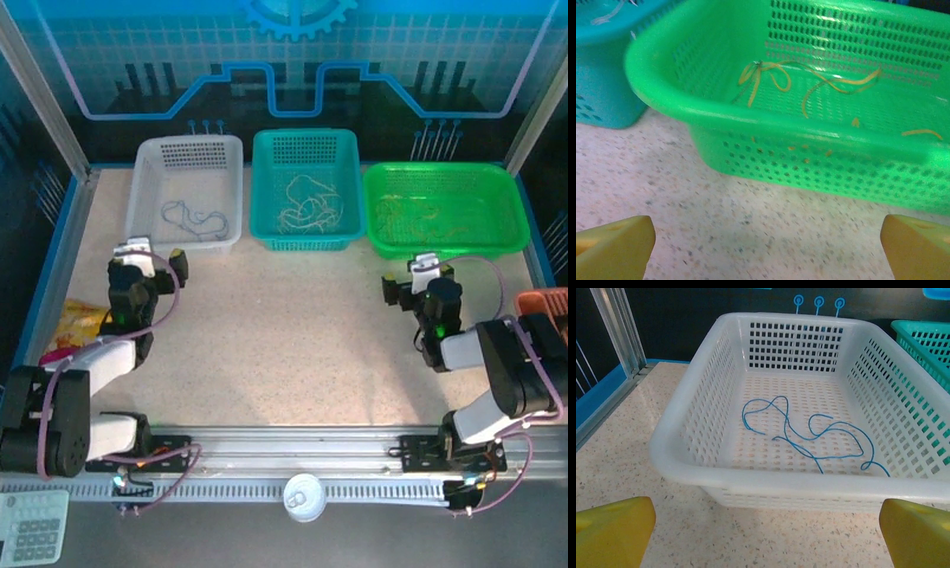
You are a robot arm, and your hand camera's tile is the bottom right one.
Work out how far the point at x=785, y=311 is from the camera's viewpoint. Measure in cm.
42.0 cm.
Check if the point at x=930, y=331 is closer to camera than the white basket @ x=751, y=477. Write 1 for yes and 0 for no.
0
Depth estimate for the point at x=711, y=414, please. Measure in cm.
25.9 cm.
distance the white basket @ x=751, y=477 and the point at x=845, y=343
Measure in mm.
354 mm.
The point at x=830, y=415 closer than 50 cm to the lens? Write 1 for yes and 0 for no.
1
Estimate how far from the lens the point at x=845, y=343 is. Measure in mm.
403 mm.
